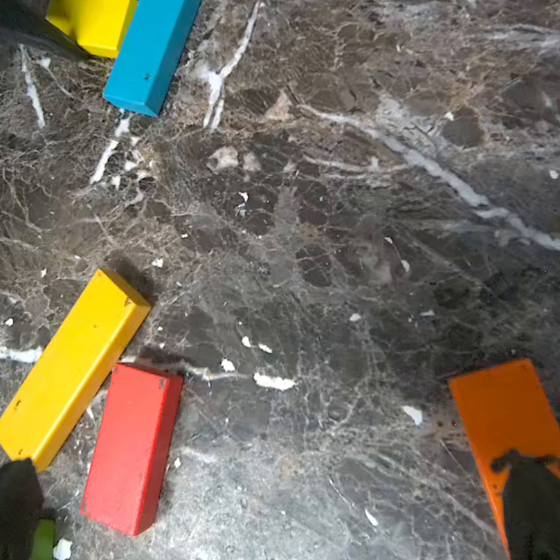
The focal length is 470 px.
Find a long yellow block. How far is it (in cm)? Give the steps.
Pixel: (58, 389)
Edge pixels: (43, 353), (98, 389)
Size in pixels = sqrt((98 - 43)^2 + (389 - 353)^2) = 66 px
Real size ≈ 3.2 cm
Depth = focal length * real size / size in pixels = 470 * 3.2 / 66 = 22.8 cm
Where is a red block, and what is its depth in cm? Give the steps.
Pixel: (123, 487)
Edge pixels: (97, 443), (166, 458)
Size in pixels = sqrt((166 - 97)^2 + (458 - 443)^2) = 71 px
Real size ≈ 3.2 cm
Depth = focal length * real size / size in pixels = 470 * 3.2 / 71 = 21.2 cm
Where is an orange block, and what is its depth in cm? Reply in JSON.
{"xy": [501, 401], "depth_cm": 16.2}
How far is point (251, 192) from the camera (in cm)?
22.7
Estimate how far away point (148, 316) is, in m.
0.230
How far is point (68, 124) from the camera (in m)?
0.274
